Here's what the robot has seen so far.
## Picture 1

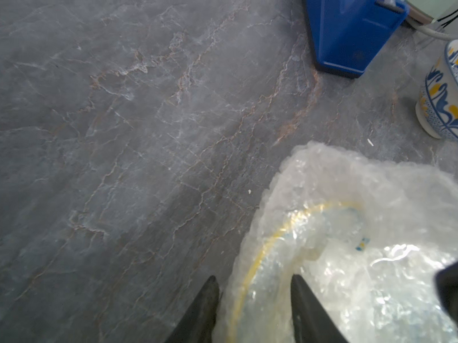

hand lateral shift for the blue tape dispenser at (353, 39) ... right: 3.5 in
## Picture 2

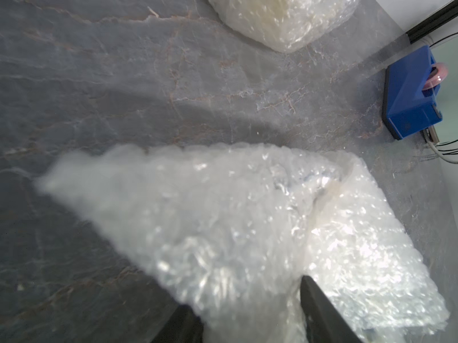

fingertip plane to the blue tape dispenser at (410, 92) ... 10.8 in
